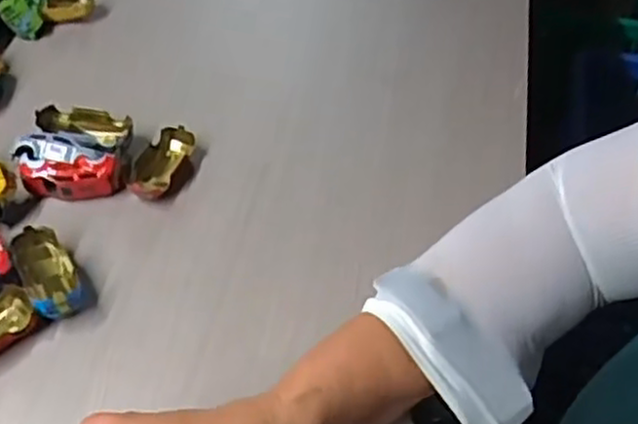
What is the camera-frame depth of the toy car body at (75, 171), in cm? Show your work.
Edge pixels: (12, 159), (124, 171)
Real span across the line of sight: about 7.8 cm
Apparent span = sqrt((124 - 12)^2 + (171 - 159)^2) = 113 px
Focal length: about 730 px
Distance = focal length * real span / apparent span = 730 * 7.8 / 113 = 50.4 cm
